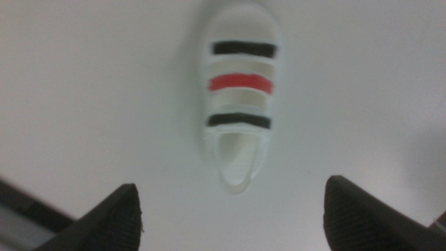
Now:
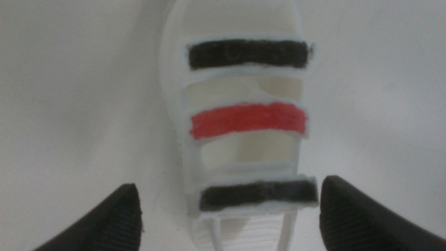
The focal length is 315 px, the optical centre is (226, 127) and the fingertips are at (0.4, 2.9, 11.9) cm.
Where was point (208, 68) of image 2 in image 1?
[221, 55]
